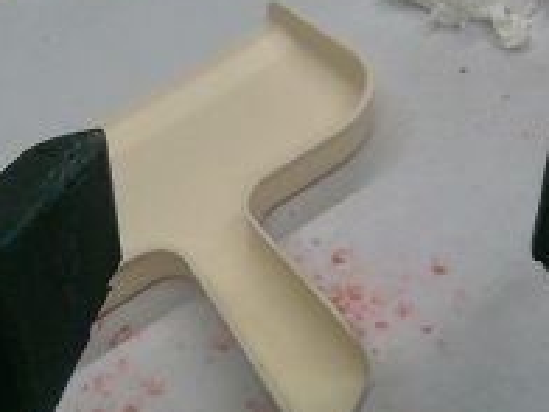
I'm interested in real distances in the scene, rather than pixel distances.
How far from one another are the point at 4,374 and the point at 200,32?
0.259m

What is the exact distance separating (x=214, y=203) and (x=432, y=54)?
113 mm

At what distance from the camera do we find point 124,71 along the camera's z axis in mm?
301

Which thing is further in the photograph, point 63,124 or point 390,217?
point 63,124

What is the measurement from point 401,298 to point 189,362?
0.221 ft

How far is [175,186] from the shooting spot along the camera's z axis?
0.786ft

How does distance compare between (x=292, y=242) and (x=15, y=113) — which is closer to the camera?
(x=292, y=242)

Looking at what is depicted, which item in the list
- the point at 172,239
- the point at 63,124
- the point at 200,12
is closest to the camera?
the point at 172,239

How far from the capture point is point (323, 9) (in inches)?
11.70

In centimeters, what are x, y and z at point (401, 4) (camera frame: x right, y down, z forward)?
(6.0, -9.5, 28.5)

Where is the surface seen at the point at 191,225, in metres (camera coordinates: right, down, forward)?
(-0.030, 0.007, 0.223)

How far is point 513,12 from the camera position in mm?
261

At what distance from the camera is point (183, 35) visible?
310 millimetres

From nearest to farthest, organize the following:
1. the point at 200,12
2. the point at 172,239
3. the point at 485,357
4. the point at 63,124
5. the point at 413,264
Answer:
the point at 485,357 → the point at 413,264 → the point at 172,239 → the point at 63,124 → the point at 200,12

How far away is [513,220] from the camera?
194 millimetres

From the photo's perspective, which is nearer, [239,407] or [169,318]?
[239,407]

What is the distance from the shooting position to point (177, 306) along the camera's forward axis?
0.200m

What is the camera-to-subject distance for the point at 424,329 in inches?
6.94

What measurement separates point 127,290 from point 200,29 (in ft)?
0.519

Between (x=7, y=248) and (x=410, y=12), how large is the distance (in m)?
0.247

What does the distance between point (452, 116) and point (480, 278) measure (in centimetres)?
7.4

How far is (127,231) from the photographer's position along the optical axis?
0.755 ft

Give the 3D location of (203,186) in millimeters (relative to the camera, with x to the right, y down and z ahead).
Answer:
(-27, -7, 236)
